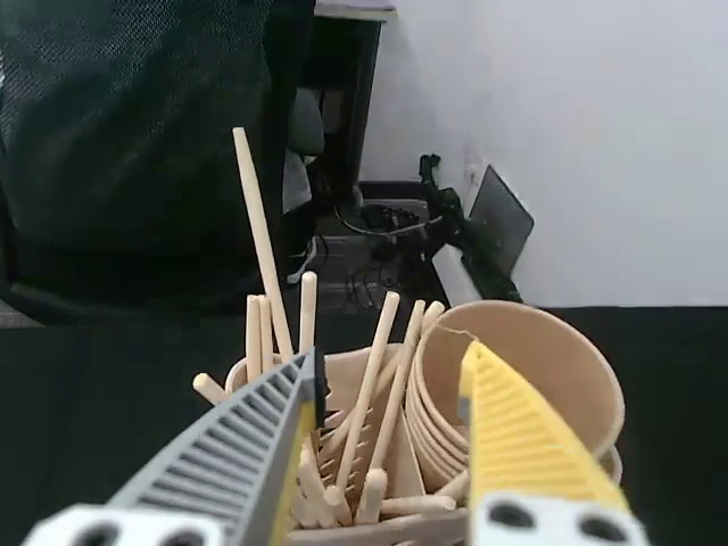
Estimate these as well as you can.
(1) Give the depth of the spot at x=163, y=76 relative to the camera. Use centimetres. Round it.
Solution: The distance between the lens and the spot at x=163, y=76 is 57 centimetres.
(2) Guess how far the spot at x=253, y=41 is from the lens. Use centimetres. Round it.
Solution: Measured from the camera, the spot at x=253, y=41 is 58 centimetres away.
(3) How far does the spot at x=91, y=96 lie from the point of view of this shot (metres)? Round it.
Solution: The distance from the camera to the spot at x=91, y=96 is 0.56 metres.
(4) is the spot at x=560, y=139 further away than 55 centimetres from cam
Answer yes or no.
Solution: yes
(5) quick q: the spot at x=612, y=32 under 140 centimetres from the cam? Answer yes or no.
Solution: yes
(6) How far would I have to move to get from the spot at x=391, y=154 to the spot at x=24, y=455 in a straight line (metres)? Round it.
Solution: Taking depth into account, the spot at x=391, y=154 and the spot at x=24, y=455 are 1.40 metres apart.
